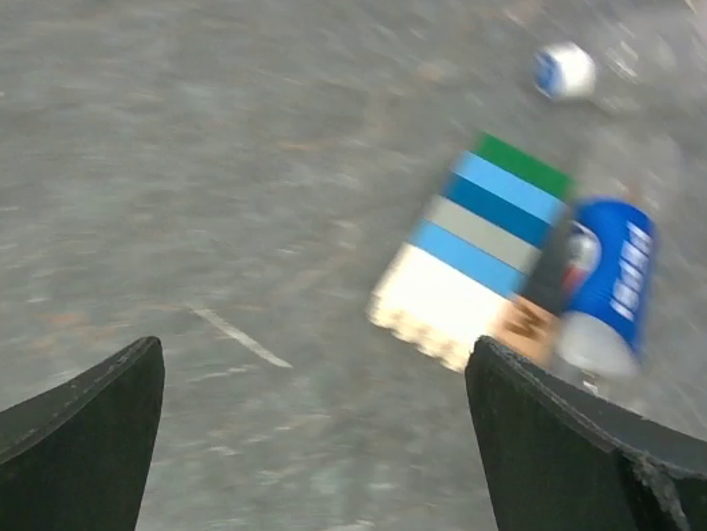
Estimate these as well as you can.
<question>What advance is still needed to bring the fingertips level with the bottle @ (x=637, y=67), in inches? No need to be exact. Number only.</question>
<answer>13</answer>
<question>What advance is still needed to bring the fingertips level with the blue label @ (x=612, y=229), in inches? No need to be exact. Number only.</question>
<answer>6</answer>
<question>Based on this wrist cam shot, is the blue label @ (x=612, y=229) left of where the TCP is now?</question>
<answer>No</answer>
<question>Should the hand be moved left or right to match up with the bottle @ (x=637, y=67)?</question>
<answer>right</answer>
